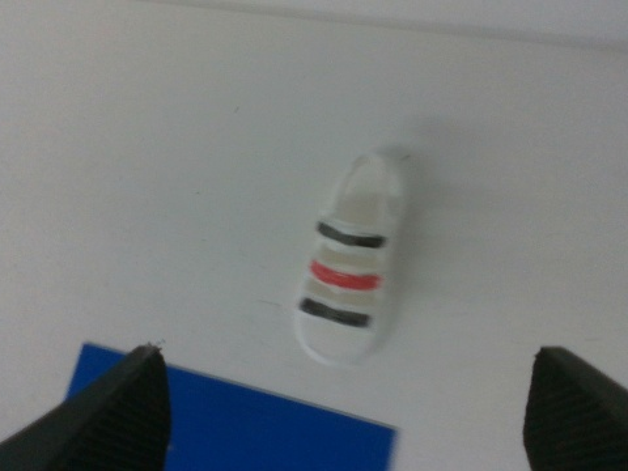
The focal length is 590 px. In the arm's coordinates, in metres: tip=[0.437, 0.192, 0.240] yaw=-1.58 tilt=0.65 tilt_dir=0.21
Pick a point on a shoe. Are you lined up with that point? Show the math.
Shoe: pixel (351, 274)
Going straight down, the gripper lands at: (393, 400)
Offset right in the image ≈ -0.020 m
Offset up in the image ≈ 0.069 m
Image right, in the arm's axes = (cos(yaw), sin(yaw)) = (cos(-1.58), sin(-1.58)) = (-0.009, -1.000)
Image up, in the arm's axes = (-sin(yaw), cos(yaw)) = (1.000, -0.009)
Move = offset right × image right + offset up × image up = -0.020 × (-0.009, -1.000) + 0.069 × (1.000, -0.009) = (0.069, 0.019) m
Goal = tip + move = (0.437, 0.192) + (0.069, 0.019) = (0.506, 0.211) m
Distance to move = √(0.069² + 0.019²) = 0.072 m
Lined up (within 0.02 m)? 0.072 ≥ 0.02, so no
